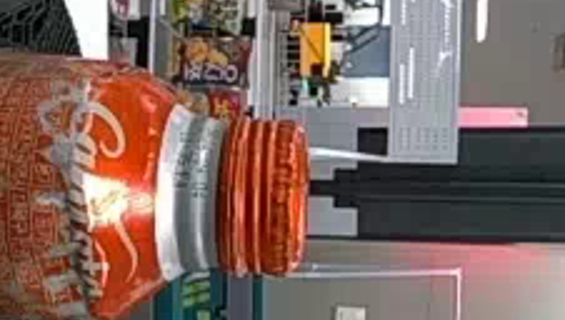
pixel (163, 316) distance from pixel (318, 121) (m) = 2.0
nearer to lens (pixel (318, 121) / pixel (66, 171)) = pixel (66, 171)
pixel (491, 33) camera distance (m) = 6.0
pixel (366, 46) to pixel (491, 33) dist (m) = 2.7
3D distance between pixel (66, 171) and pixel (523, 318) (m) = 2.4
front-most of pixel (366, 46), pixel (523, 318) = pixel (523, 318)
farther item, pixel (533, 206) vs pixel (163, 316) = pixel (533, 206)
